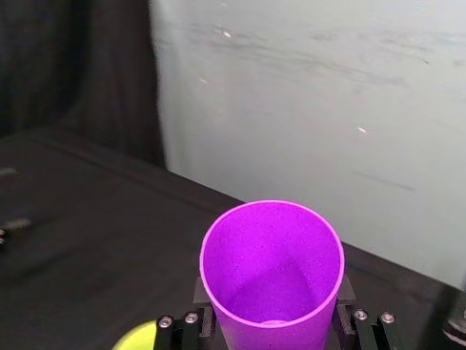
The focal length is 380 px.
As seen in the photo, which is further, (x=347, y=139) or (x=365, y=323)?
(x=347, y=139)

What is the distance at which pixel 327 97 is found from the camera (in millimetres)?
690

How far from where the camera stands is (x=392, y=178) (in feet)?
2.185

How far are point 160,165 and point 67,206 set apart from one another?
387 mm

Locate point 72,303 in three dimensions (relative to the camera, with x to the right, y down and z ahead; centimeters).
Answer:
(-16.8, 13.6, 40.0)

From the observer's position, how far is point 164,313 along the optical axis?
0.385 meters

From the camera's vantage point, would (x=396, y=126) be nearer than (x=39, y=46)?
Yes

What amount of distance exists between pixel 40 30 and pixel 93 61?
124 millimetres

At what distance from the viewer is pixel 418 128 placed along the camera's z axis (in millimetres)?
602

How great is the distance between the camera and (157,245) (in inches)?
18.81

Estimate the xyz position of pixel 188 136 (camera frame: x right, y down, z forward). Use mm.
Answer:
(-116, -104, 1002)

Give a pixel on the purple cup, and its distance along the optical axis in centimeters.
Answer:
(272, 280), 19.7 centimeters

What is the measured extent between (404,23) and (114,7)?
22.69 inches

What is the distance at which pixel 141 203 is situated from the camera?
0.564 meters

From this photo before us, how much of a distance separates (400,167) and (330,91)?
18.6 cm

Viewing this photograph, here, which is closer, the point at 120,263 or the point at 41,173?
the point at 120,263

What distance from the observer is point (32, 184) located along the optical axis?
24.59 inches

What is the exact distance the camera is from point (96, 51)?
0.841 m
